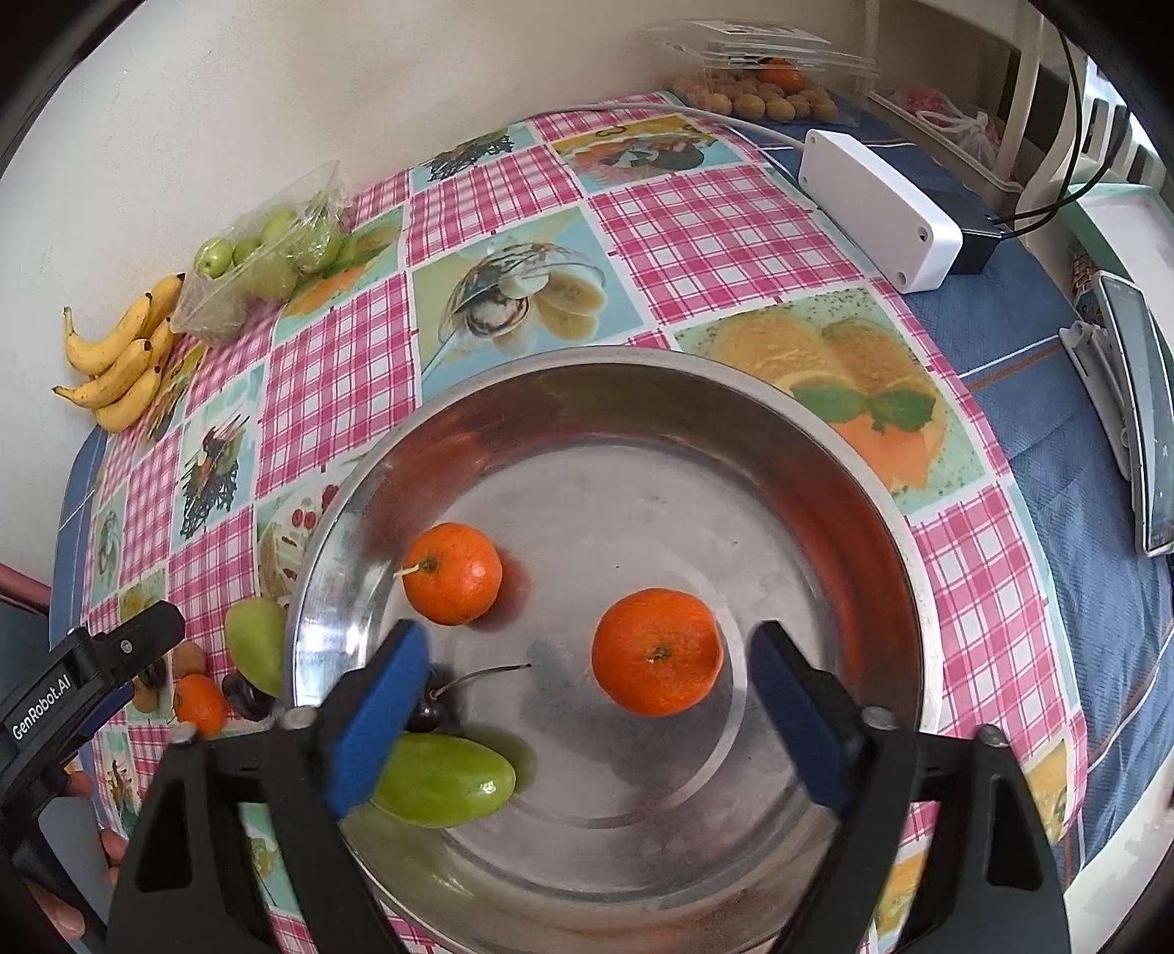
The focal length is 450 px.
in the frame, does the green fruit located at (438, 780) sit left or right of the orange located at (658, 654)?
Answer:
left
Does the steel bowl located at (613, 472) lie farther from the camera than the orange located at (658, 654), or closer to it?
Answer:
farther
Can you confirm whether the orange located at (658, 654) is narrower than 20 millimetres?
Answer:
No
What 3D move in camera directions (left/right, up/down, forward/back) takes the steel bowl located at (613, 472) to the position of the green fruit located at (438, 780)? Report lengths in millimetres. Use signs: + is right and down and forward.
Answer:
[-59, 103, -51]
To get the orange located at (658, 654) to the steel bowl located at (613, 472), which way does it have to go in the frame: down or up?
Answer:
up
